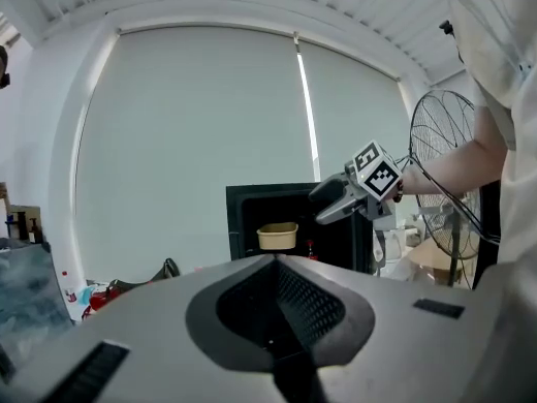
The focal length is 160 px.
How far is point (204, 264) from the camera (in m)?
0.83
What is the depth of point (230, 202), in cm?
35.9
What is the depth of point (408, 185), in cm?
25.4
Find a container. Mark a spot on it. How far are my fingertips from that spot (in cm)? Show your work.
Where the fingertips would meet: at (281, 251), depth ≈ 11.0 cm
Container: at (278, 236), depth ≈ 39.6 cm
Ahead = object depth - fingertip depth = 39.6 - 11.0 = 28.6 cm
Right of the fingertips ≈ 1.3 cm
Down from the fingertips ≈ 9.5 cm
Straight-line distance = √(ahead² + right² + down²) = √(28.6² + 1.3² + 9.5²) = 30.2 cm
